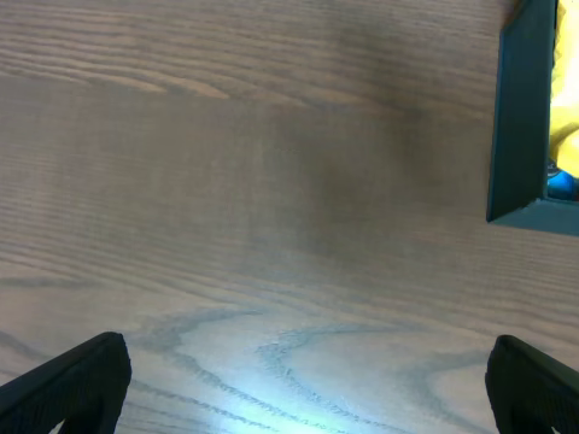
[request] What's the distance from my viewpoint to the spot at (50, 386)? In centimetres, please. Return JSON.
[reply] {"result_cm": 7.2}
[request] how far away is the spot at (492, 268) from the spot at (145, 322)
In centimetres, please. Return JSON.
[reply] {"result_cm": 28.5}
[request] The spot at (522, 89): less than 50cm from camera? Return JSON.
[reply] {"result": true}
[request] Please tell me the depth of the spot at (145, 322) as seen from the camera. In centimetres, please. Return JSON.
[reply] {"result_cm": 32.3}
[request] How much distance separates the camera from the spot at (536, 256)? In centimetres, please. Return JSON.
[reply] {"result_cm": 30.7}
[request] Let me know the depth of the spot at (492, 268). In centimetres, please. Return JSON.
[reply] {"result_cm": 30.8}
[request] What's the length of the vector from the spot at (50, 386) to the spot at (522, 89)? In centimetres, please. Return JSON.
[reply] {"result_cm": 33.8}
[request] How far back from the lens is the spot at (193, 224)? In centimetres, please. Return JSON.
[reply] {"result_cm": 33.6}
